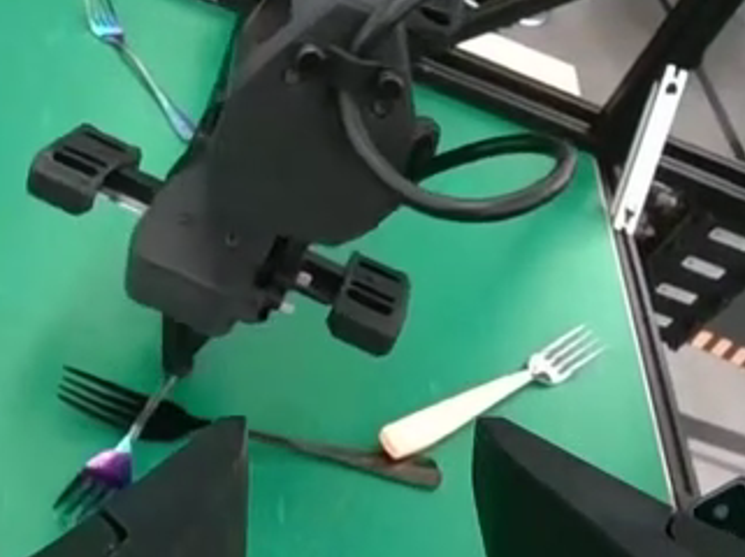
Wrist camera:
After a horizontal flip of this photo, the gripper would be on which side of the tan-handled fork seen at (567,356): left or right? right
If the tan-handled fork seen at (567,356) were moved to the other side of the dark fork seen at (103,398), which way would it travel in the picture, left or right? left
If the dark fork seen at (103,398) swapped spots with whatever lies at the centre of the frame, would the dark fork seen at (103,398) head left or right? right
